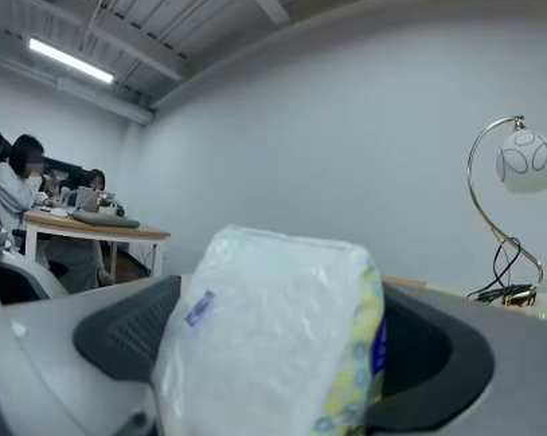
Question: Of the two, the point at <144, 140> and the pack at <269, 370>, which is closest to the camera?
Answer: the pack at <269, 370>

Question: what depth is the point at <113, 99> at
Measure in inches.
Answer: approx. 94.0 in

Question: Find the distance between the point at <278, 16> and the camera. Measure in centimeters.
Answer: approx. 131.2 cm

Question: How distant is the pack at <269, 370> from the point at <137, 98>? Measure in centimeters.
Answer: approx. 428.9 cm

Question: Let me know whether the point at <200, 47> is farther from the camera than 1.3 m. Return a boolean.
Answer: true

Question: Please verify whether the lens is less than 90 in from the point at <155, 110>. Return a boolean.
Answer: false

